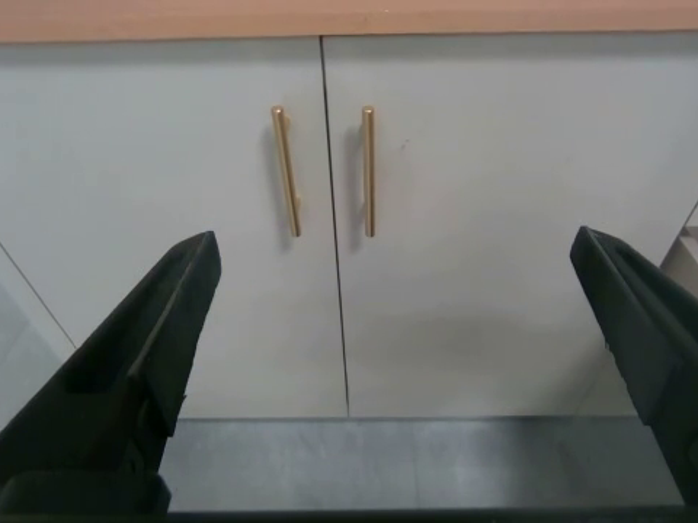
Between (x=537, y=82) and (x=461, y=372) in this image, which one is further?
(x=461, y=372)

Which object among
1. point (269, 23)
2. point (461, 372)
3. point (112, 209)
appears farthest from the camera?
point (461, 372)

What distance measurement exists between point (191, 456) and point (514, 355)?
65.4cm

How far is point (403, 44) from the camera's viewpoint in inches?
16.01

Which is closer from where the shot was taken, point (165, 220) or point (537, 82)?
point (537, 82)

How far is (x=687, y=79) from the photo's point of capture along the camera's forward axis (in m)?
0.427

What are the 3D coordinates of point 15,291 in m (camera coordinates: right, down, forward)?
(-0.437, 0.039, 0.632)

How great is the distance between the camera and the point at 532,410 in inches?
33.82

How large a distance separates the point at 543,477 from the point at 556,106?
2.437 feet

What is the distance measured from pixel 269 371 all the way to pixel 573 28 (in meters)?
0.615

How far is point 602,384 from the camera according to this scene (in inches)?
31.02

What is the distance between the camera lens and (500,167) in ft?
1.625

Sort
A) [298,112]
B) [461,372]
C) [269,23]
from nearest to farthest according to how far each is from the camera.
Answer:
[269,23] < [298,112] < [461,372]

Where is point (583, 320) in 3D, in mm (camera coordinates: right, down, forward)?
(339, 85, 676)

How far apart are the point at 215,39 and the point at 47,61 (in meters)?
0.152

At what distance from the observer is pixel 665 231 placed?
0.562m

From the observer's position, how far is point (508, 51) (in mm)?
409

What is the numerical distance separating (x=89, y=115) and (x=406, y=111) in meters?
0.300

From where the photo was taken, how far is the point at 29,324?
0.680 m

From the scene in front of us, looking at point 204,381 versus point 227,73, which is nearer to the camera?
point 227,73

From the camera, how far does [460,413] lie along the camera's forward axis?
86.5cm

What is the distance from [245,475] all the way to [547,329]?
0.628 meters

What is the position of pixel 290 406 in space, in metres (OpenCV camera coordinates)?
(-0.105, 0.256, 0.846)
